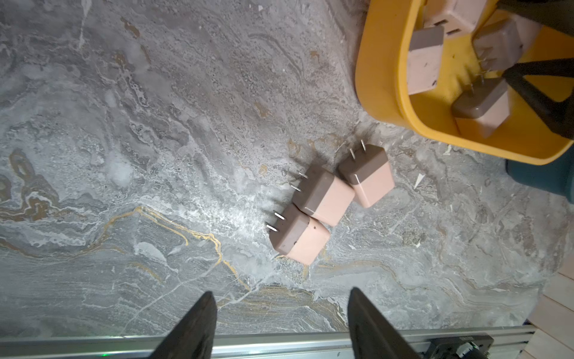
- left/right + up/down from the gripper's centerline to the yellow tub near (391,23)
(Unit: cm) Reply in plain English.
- Slide 7.1 centimetres to the right and 11.6 centimetres up.
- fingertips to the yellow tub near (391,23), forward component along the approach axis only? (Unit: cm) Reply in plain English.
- Approximately 9.6 centimetres.
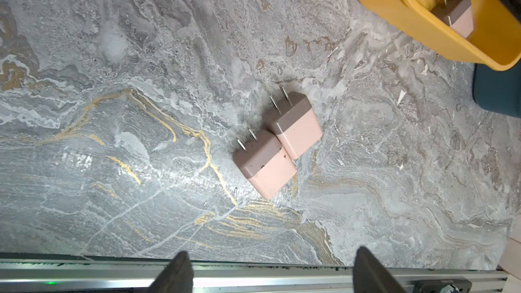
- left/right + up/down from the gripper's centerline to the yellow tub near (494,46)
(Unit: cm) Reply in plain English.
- Slide 25.5 centimetres to the right and 3.1 centimetres up.
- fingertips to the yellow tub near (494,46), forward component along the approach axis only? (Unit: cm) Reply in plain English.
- Approximately 22.4 centimetres.
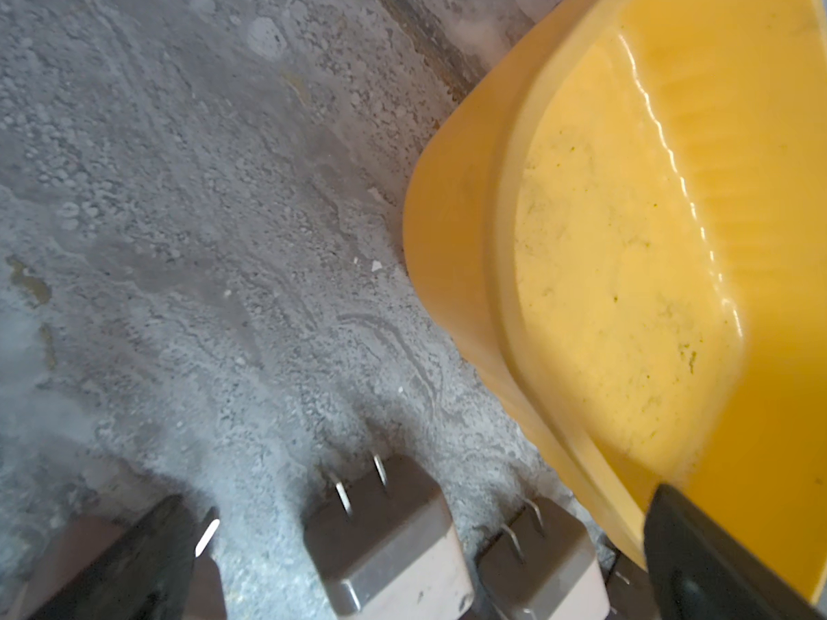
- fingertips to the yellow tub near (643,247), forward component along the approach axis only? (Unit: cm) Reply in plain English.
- Approximately 12.7 centimetres.
